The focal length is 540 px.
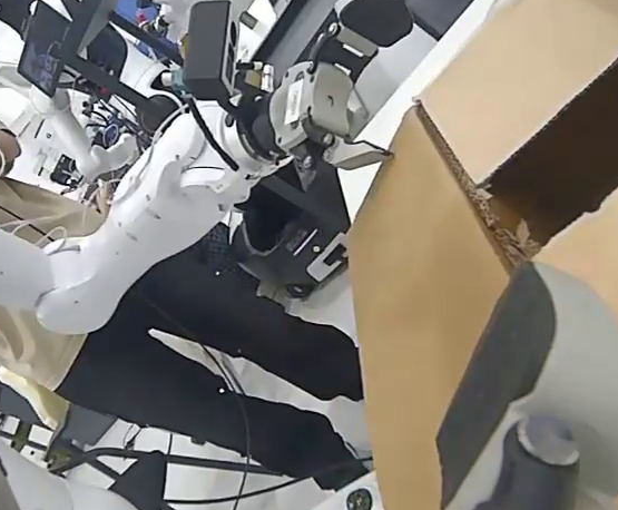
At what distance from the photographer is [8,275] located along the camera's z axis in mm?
614

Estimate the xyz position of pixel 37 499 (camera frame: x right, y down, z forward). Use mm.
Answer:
(-217, 198, 406)

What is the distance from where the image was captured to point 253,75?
46.4 centimetres

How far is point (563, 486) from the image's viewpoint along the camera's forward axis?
0.077m

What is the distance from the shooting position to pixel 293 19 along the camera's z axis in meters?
1.087

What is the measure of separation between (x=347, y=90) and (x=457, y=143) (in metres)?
0.166

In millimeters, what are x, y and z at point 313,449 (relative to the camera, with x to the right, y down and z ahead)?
(-4, 451, 1225)

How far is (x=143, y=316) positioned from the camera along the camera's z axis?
3.554ft

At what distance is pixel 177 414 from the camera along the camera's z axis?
3.551 ft

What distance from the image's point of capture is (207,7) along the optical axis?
0.392 meters

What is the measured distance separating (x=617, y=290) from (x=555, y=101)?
0.356 ft

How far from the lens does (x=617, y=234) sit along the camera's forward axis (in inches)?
8.07

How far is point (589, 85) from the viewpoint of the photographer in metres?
0.253

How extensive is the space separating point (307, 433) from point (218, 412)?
221 millimetres

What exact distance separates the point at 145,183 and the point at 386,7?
30.9cm

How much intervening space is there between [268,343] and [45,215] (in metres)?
0.547

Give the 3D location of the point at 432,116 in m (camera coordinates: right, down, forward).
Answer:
(0.074, -0.082, 0.347)

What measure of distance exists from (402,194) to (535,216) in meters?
0.079
